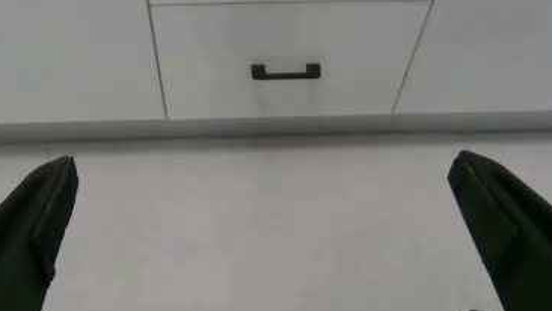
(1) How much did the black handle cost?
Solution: Can't tell from a photo.
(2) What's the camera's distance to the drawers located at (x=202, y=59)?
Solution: About 0.666 m.
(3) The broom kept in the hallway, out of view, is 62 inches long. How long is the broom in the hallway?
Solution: 62 inches
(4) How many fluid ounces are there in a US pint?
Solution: There are 16 US fluid ounces in a US pint.
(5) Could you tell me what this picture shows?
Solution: Two dark gripper fingers reach in from the sides over a pale, plain surface, with white cabinet fronts and a black handle at the top.
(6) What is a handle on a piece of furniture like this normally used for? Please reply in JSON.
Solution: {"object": "handle", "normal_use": "pulling a drawer or door open and pushing it closed"}
